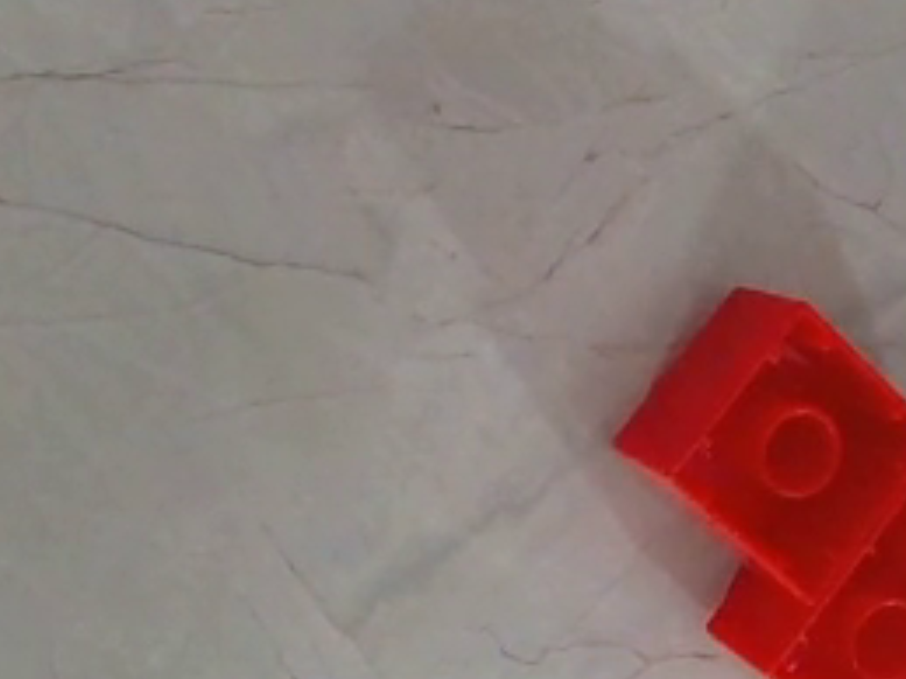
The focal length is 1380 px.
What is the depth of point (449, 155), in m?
0.198
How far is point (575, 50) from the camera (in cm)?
20.2
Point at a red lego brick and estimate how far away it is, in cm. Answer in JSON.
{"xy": [774, 428], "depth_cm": 19.2}
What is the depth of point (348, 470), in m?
0.197
